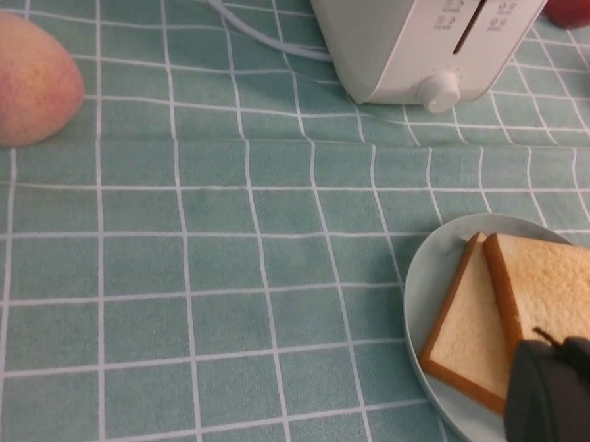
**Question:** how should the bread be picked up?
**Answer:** gently by the edges, without squeezing

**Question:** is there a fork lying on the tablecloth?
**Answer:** no, there's no fork on the tablecloth.

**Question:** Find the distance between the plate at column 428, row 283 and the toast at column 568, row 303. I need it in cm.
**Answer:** approximately 9.0 cm

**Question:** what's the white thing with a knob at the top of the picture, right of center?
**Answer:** it's a toaster.

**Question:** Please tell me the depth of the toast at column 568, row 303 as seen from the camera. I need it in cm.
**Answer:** approximately 37.8 cm

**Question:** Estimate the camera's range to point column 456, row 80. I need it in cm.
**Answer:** approximately 44.4 cm

